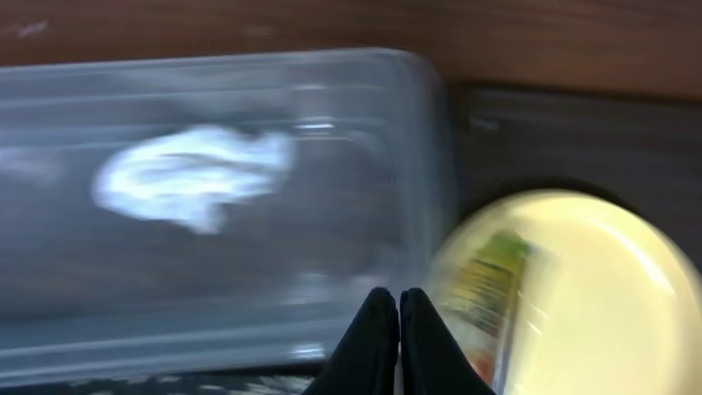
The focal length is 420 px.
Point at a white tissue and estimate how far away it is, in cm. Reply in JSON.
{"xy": [199, 168], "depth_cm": 25.9}
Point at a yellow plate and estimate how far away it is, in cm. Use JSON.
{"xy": [619, 327], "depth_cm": 27.8}
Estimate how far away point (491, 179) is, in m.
0.294
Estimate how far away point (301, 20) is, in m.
0.312
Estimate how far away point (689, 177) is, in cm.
30.2
